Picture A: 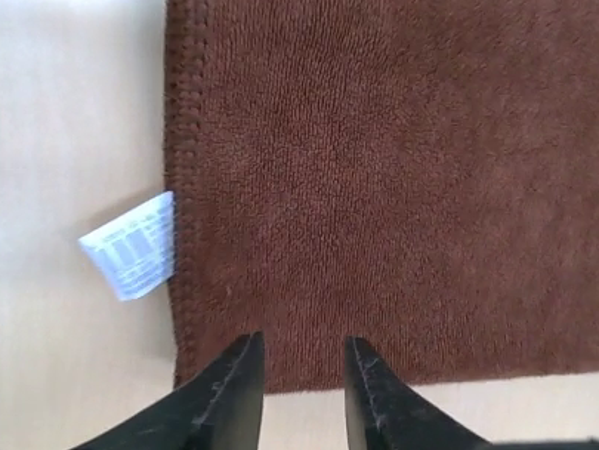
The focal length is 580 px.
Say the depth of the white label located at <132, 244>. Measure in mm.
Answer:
The depth is 179 millimetres.
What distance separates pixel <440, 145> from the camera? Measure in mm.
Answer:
189 millimetres from the camera.
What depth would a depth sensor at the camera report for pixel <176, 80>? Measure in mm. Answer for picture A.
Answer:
Roughly 168 millimetres.
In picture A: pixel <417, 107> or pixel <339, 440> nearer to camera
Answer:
Looks like pixel <417, 107>.
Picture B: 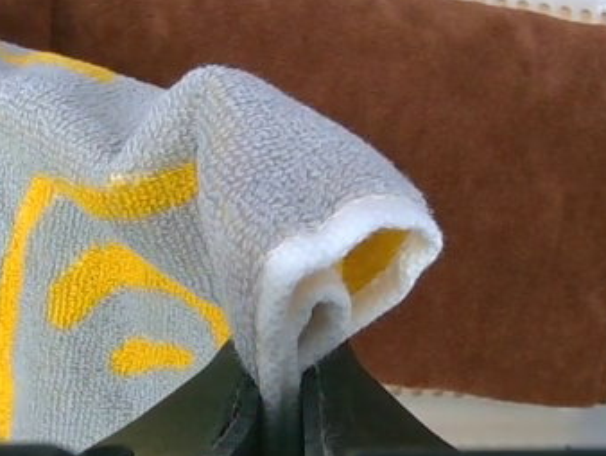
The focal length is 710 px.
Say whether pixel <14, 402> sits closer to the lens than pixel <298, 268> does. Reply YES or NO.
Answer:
NO
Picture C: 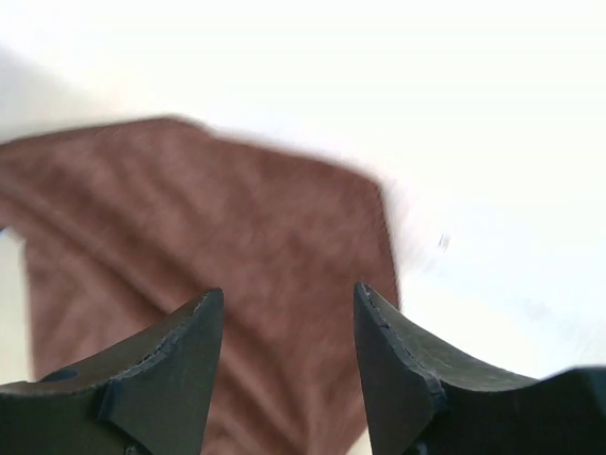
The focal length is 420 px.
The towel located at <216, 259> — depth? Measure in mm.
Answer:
The depth is 237 millimetres.
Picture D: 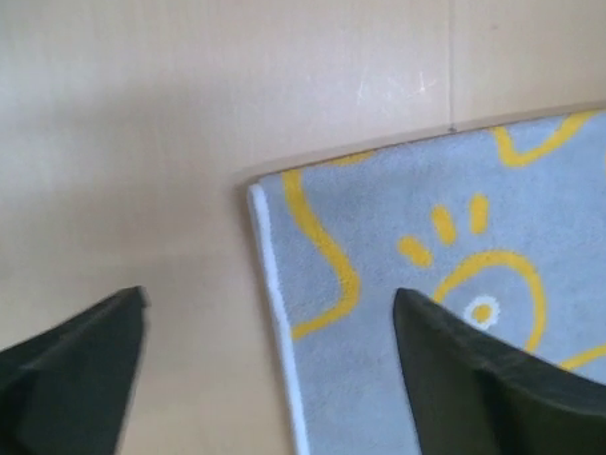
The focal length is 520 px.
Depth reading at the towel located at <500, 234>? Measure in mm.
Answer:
About 267 millimetres from the camera.
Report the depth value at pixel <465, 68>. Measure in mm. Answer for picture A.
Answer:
Approximately 183 millimetres.
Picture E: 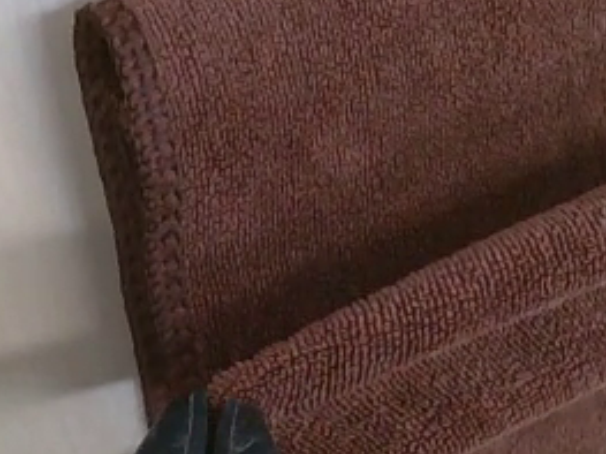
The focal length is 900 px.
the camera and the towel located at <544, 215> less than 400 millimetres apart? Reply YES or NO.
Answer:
YES
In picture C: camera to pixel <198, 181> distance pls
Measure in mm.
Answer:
Maybe 230 millimetres.
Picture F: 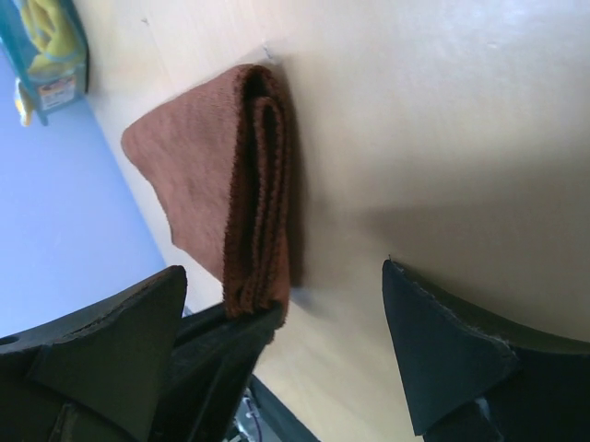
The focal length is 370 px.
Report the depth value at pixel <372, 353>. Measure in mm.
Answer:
The depth is 186 millimetres.
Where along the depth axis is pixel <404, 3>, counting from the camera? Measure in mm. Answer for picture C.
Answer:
Around 186 millimetres.
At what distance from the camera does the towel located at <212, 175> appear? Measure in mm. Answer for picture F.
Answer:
The depth is 235 millimetres.
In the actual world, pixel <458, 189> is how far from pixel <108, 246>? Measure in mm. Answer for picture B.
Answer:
Around 157 millimetres, point to point.
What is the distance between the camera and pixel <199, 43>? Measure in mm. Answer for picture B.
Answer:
The depth is 253 millimetres.
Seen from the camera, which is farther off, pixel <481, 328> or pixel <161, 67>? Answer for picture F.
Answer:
Pixel <161, 67> is more distant.
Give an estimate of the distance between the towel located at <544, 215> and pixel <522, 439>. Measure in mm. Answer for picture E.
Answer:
It's about 52 millimetres.
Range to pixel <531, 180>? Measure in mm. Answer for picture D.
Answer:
268 millimetres, roughly.
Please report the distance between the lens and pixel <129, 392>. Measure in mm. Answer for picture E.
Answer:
It's about 187 millimetres away.
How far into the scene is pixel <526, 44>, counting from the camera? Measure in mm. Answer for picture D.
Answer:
About 265 millimetres from the camera.
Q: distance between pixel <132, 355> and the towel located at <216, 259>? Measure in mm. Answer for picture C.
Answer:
About 153 millimetres, straight-line.
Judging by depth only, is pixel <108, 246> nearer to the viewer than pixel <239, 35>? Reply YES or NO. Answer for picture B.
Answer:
YES
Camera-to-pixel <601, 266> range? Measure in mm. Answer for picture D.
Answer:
Its depth is about 294 millimetres.
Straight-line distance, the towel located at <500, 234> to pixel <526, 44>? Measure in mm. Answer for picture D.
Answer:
Estimated: 96 millimetres.
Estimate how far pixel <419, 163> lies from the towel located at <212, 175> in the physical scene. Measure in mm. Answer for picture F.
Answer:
Looks like 156 millimetres.
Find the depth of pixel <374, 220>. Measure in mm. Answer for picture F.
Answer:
It's about 139 millimetres away.
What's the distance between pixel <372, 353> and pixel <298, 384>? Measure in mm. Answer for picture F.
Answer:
Somewhere around 152 millimetres.
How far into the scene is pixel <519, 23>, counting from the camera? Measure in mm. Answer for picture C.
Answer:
The depth is 178 millimetres.
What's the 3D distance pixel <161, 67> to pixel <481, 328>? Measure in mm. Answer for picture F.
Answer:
Around 251 millimetres, point to point.
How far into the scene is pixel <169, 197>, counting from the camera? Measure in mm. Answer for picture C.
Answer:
Maybe 237 millimetres.
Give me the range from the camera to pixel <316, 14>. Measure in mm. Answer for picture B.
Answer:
Around 261 millimetres.
